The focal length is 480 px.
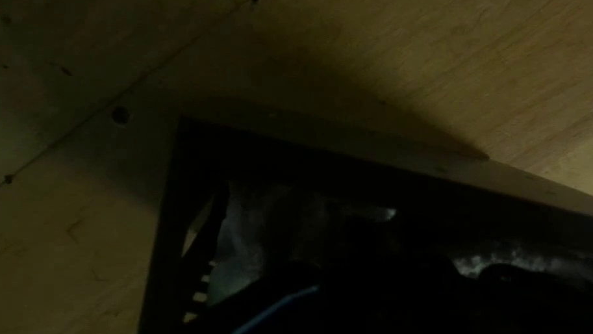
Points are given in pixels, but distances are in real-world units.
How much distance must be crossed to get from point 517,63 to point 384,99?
6.6 centimetres

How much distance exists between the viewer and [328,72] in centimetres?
23.5

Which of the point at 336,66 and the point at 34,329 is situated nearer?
the point at 336,66

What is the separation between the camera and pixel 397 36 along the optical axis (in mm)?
232

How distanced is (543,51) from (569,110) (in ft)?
0.106

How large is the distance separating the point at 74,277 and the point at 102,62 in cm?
11.6

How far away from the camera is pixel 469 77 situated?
0.776 ft

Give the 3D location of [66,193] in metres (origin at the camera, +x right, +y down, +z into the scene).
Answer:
(-0.120, 0.014, 0.246)

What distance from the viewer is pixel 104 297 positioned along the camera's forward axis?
0.256 meters

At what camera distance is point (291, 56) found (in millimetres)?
234

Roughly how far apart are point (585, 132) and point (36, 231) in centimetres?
28.7

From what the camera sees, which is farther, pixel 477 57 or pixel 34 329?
pixel 34 329

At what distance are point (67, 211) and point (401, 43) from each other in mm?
191

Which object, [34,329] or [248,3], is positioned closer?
[248,3]

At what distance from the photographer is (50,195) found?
0.246m

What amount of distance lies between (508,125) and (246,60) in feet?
0.440

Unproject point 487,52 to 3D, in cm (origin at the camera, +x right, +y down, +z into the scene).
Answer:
(9.2, -5.5, 23.5)

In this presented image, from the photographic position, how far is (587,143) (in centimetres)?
24.4

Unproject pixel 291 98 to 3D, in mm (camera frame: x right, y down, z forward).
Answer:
(-2, -34, 238)

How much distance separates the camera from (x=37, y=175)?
24.4cm

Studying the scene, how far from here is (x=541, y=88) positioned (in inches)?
9.37
